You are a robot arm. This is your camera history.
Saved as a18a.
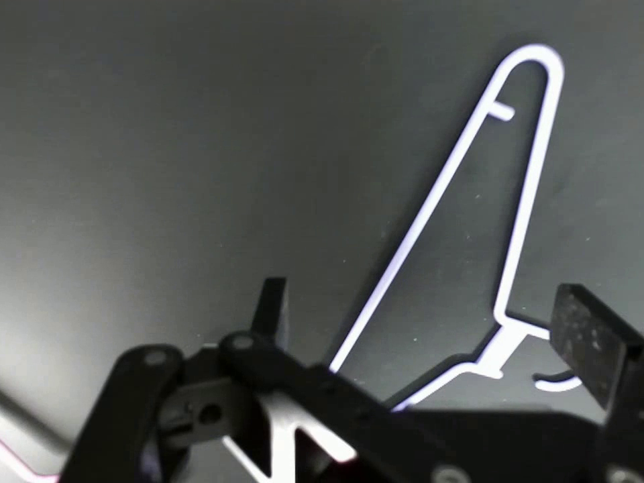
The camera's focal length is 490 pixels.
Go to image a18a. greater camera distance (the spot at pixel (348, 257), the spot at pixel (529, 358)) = spot at pixel (529, 358)
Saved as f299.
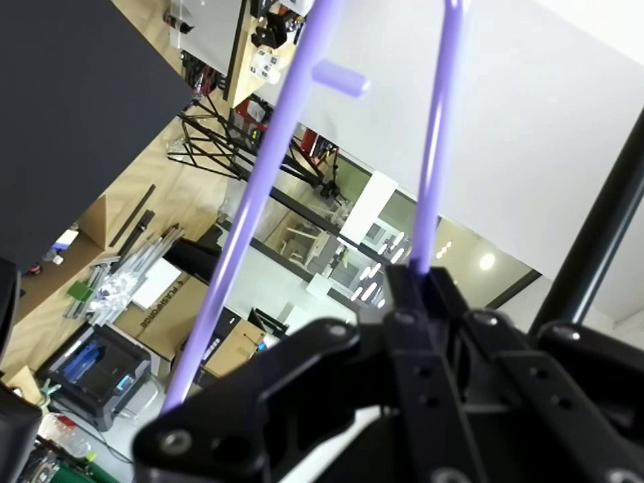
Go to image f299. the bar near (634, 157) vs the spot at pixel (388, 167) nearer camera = bar near (634, 157)
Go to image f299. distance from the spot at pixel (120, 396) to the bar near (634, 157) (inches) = 153
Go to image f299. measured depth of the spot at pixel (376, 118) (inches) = 90
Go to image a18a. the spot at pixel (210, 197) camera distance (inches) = 12
